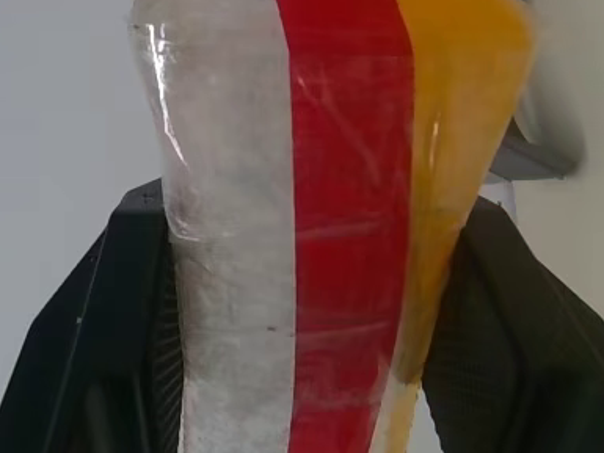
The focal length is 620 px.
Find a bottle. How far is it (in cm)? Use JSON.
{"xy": [331, 50], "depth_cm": 6.0}
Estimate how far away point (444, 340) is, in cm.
7.7
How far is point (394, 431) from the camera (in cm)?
8.6
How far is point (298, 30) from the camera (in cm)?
6.1
